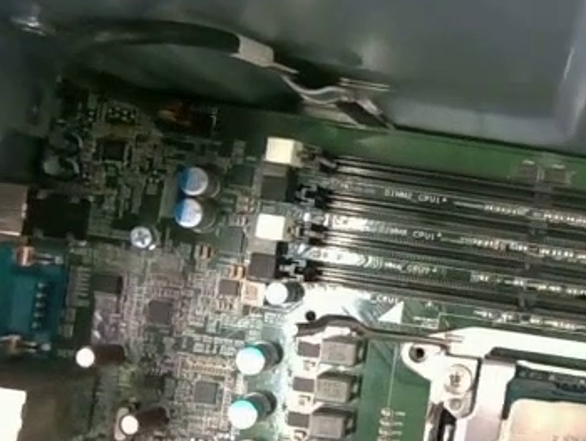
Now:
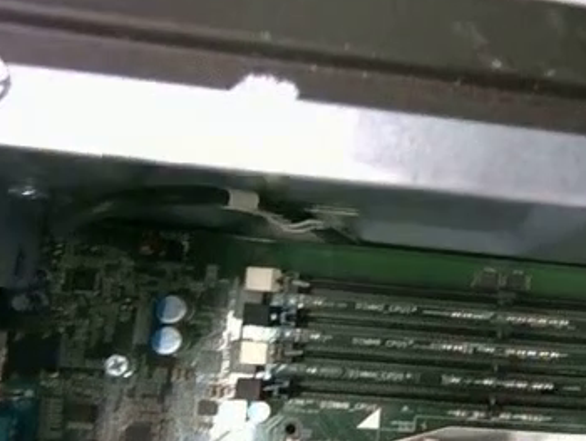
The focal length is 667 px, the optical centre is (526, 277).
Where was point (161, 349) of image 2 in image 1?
[183, 222]
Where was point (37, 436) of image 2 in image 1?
[66, 303]
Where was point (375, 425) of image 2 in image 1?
[397, 319]
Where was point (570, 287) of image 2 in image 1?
out of view
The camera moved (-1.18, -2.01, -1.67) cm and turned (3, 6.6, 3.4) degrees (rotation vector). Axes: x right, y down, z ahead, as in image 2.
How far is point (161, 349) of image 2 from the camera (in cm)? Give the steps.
In image 1: (183, 222)
Lens distortion: small
Without the rotation = (183, 222) rotated by (-3, -6.6, -3.4) degrees = (78, 279)
Disparity in x = 78 - 161 = -83 px
Pixels from centre = 78 - 526 = -448 px
Depth = (focal length × move right - pixels from centre × move ahead) / disparity = (667 × (-1.18) - (-448) × (-1.67)) / (-83) = (-787.06 - 748.16) / (-83) = -1535.22 / (-83) = 18.5 cm
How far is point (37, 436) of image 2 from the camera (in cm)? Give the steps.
In image 1: (66, 303)
Lens distortion: too large to triangulate
Depth ≈ 18.7 cm
